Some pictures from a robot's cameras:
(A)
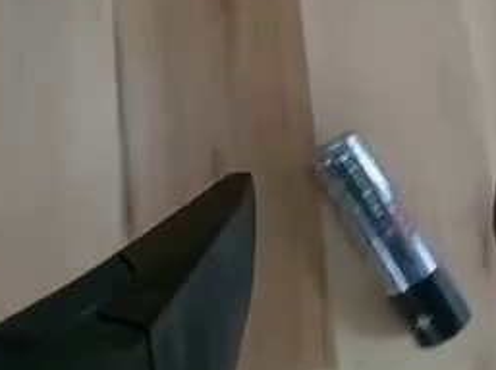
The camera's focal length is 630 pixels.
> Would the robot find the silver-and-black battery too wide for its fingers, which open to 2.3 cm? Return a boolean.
false
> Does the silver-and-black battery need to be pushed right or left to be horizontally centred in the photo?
left
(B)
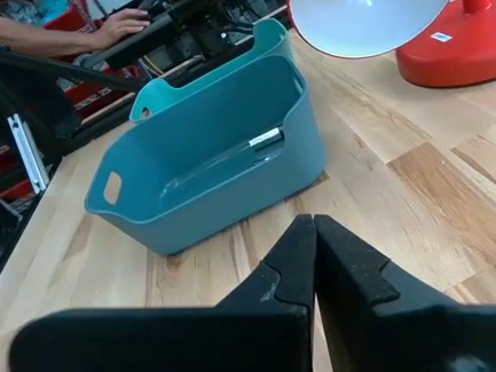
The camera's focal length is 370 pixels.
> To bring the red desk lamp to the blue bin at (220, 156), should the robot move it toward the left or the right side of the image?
left
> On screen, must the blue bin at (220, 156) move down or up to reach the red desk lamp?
up
